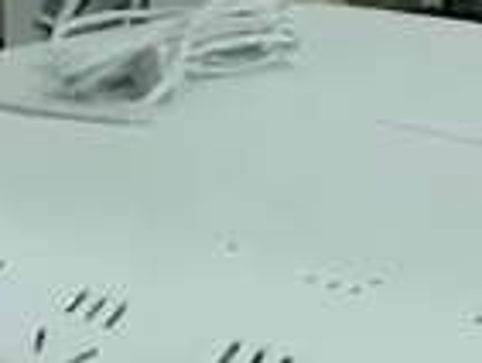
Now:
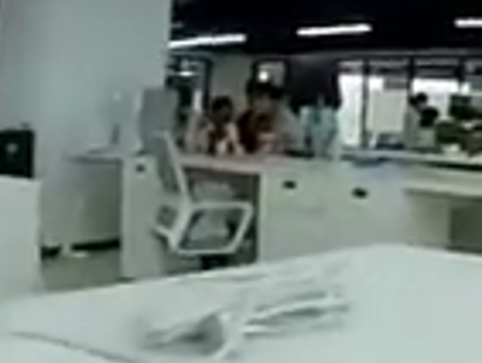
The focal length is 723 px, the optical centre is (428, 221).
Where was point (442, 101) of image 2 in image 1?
out of view
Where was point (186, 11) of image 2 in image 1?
out of view
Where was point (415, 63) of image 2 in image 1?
out of view
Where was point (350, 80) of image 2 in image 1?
out of view
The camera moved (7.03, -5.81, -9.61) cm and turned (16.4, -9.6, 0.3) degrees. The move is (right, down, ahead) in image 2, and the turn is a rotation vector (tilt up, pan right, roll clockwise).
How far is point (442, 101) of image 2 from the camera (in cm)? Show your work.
In image 1: out of view, so can't triangulate
Depth by eye ≈ 476.2 cm
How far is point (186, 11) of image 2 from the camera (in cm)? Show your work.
In image 1: out of view, so can't triangulate
Depth by eye ≈ 515.3 cm
